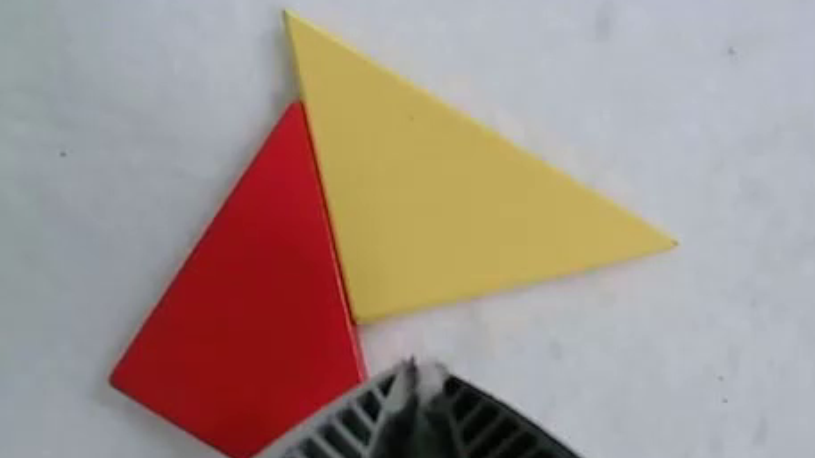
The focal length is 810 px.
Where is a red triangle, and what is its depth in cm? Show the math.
Position in the image: (248, 309)
Edge pixels: (200, 240), (357, 345)
Span in pixels = sqrt((357 - 200)^2 + (345 - 240)^2) = 189 px
Actual span: about 3.7 cm
Distance from the camera = focal length * actual span / span in pixels = 810 * 3.7 / 189 = 15.9 cm
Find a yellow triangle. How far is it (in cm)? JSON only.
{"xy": [437, 191], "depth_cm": 15.6}
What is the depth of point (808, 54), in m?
0.162
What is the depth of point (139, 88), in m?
0.164
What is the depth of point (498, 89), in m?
0.162
